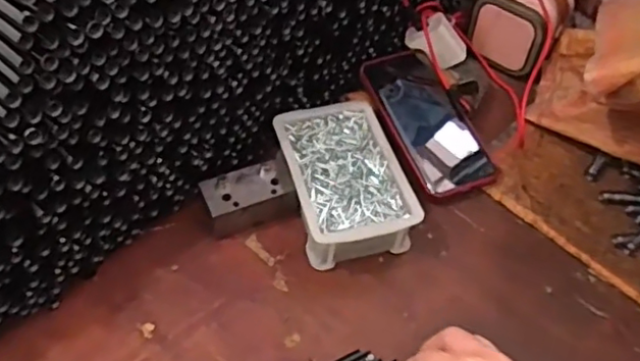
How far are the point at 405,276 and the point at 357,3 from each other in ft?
0.86

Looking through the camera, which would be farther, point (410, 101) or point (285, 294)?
point (410, 101)

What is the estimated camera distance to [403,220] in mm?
511

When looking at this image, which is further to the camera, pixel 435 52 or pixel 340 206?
pixel 435 52

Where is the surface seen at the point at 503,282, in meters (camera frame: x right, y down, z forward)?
(0.160, 0.089, 0.535)

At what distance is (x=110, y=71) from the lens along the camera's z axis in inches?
17.21

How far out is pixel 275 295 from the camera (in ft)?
1.68

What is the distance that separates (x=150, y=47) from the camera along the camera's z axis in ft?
1.47

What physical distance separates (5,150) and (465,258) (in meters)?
0.38

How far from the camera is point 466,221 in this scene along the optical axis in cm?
56.8

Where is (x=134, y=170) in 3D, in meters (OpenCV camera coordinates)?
(-0.149, -0.008, 0.492)

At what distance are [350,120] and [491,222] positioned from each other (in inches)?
6.37

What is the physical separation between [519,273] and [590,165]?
150 millimetres

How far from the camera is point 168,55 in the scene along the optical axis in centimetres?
46.2

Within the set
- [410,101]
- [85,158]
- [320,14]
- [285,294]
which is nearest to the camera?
[85,158]

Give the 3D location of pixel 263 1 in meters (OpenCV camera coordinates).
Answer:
(-0.046, -0.146, 0.502)

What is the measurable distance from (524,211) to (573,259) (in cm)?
6.0

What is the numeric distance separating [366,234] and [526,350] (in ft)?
0.52

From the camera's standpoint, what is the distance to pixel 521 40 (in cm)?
65.5

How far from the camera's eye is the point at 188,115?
49.9cm

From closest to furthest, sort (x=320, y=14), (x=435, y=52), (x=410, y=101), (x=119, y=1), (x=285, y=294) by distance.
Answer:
(x=119, y=1) < (x=285, y=294) < (x=320, y=14) < (x=435, y=52) < (x=410, y=101)

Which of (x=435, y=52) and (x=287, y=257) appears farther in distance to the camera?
(x=435, y=52)

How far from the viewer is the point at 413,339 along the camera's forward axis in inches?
19.46
